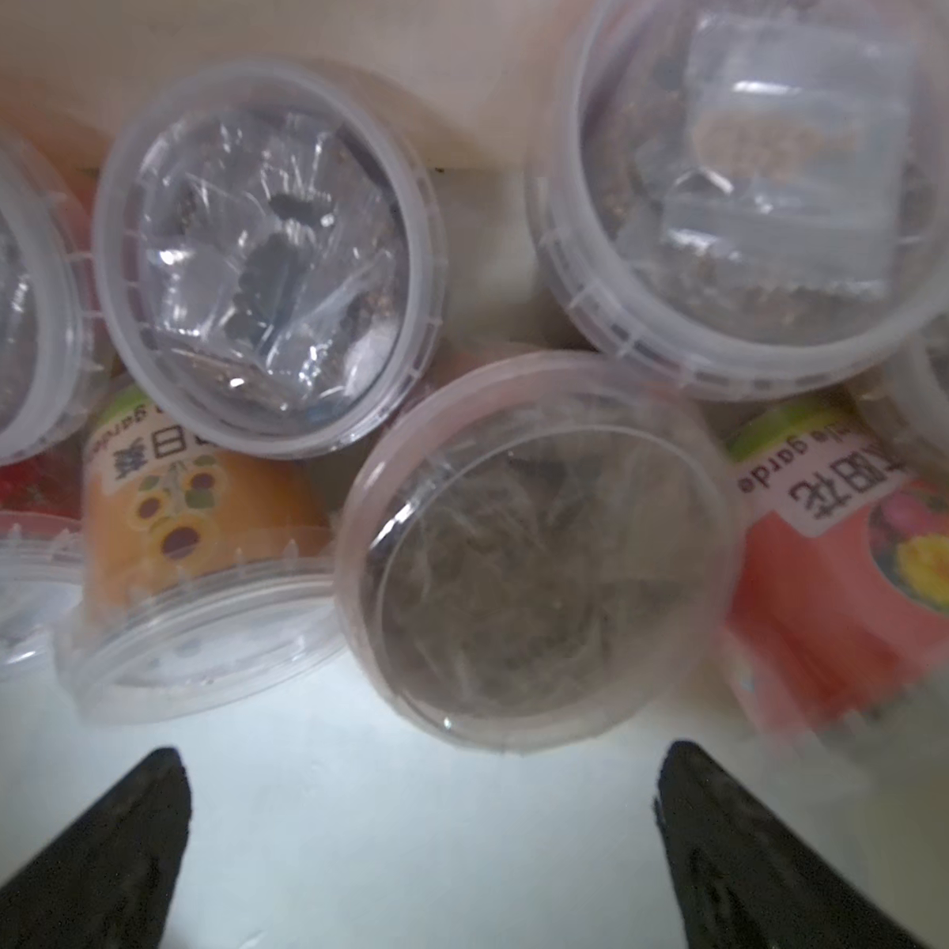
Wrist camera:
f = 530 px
You point straight at the orange label at <190, 508> after moving 4.8 centimetres to the left and 3.3 centimetres up.
Looking through the camera, the orange label at <190, 508> is about 10.8 centimetres away.
